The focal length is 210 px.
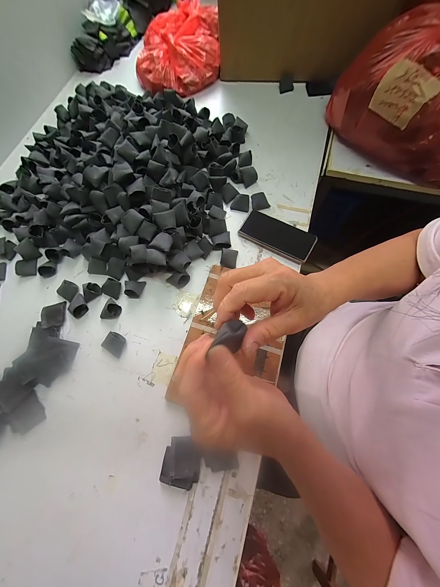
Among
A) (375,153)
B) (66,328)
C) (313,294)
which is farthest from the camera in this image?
(375,153)

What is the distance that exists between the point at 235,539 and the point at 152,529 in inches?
5.01

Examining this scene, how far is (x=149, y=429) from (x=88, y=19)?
4.008 ft

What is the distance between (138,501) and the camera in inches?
13.14

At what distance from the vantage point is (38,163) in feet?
1.872

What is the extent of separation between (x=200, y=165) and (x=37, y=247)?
0.437m

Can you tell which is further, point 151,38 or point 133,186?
point 151,38

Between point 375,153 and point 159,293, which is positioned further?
point 375,153

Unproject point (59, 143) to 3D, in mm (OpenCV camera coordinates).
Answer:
(-437, -409, 572)

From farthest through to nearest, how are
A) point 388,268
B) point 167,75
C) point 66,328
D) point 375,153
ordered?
point 167,75 > point 375,153 > point 66,328 > point 388,268

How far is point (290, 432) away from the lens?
159mm

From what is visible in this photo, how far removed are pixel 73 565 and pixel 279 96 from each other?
1122mm

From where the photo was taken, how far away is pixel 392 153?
46.7 cm

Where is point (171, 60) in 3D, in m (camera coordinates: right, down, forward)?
(-0.146, -0.698, 0.631)

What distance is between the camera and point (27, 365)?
1.267 ft

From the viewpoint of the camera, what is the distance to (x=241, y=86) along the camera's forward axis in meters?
0.657

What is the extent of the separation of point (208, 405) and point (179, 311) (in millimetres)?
291

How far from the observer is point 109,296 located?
17.92 inches

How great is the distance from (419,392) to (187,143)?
0.607 meters

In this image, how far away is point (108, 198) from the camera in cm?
45.5

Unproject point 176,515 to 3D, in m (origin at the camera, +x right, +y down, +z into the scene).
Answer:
(-0.068, 0.346, 0.328)

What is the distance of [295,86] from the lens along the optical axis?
2.044 feet

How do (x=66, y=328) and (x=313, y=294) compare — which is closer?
(x=313, y=294)
